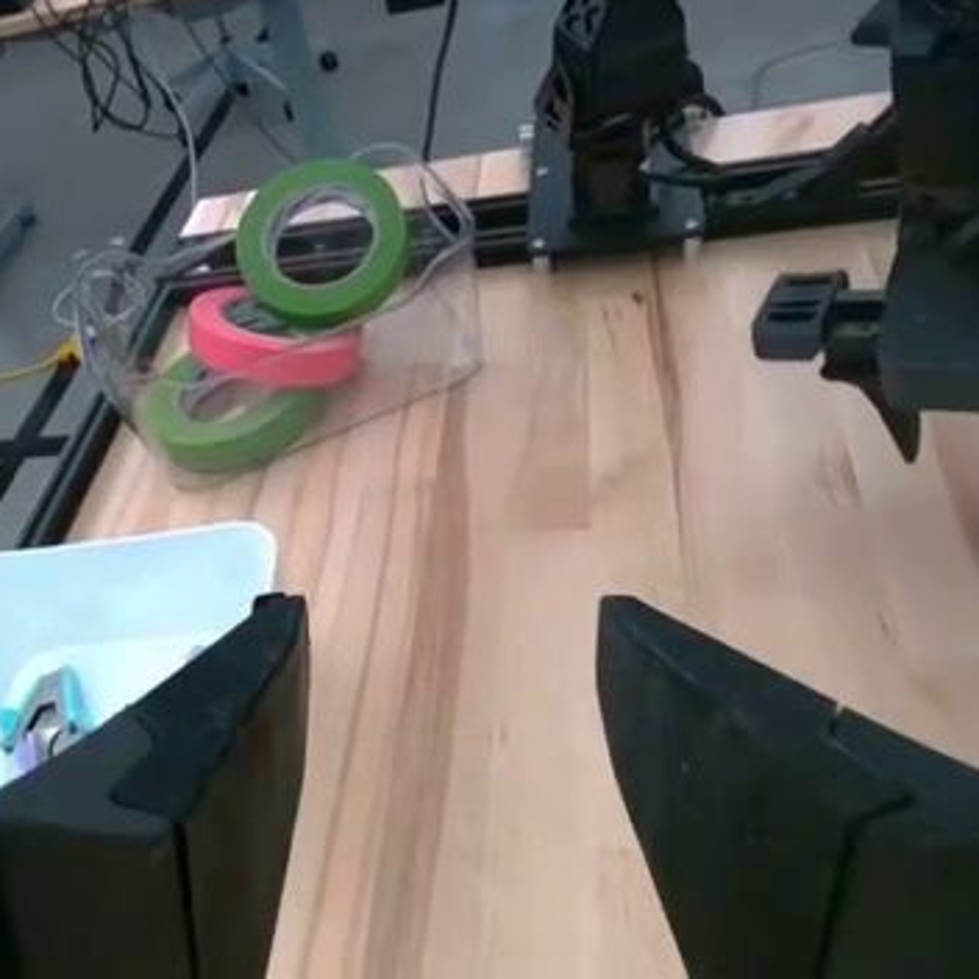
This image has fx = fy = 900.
Express, in the camera's frame, the shift needed to bring the red tape roll @ 248,349 to the location of the green roll @ 318,307: left/right, up/down, forward/back. 4.4 cm right, 3.1 cm up, 2.1 cm forward
So the gripper opens to 24 cm. Is the green roll @ 318,307 too wide for it? no
